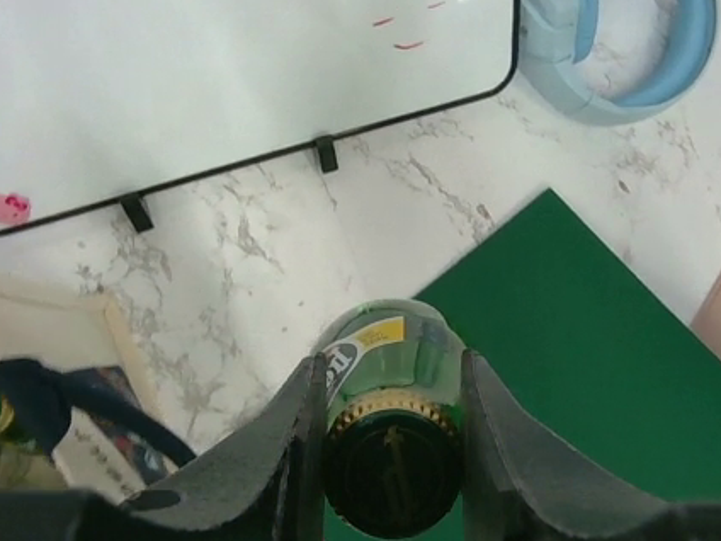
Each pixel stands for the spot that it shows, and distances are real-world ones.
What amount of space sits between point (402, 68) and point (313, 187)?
113 millimetres

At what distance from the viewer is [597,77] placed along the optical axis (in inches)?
22.57

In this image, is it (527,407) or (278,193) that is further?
(278,193)

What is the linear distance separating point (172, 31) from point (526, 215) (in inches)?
11.63

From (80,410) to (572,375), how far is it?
0.353 meters

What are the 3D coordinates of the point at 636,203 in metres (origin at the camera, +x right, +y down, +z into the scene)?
(0.238, -0.058, 0.560)

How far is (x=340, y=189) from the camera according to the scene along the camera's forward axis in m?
0.531

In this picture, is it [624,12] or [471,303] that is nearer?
[471,303]

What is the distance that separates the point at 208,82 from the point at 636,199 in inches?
14.20

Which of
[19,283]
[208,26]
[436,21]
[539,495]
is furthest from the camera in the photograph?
[436,21]

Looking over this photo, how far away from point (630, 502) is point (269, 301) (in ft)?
1.484

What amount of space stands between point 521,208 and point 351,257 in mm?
148

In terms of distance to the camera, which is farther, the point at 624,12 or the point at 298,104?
the point at 624,12

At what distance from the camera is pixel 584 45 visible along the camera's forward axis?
1.655 feet

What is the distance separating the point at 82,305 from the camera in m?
0.453

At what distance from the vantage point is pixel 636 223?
557 mm

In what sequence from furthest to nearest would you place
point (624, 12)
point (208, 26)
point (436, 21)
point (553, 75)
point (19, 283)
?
point (624, 12), point (553, 75), point (436, 21), point (208, 26), point (19, 283)

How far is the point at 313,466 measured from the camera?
9.0 cm

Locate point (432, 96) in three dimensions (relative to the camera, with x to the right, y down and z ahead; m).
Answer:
(0.056, -0.134, 0.515)

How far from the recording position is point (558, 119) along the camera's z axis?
22.16 inches

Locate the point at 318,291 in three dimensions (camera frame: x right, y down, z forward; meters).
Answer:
(-0.031, 0.016, 0.516)

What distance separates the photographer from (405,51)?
0.484 meters

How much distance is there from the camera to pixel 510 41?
1.663ft
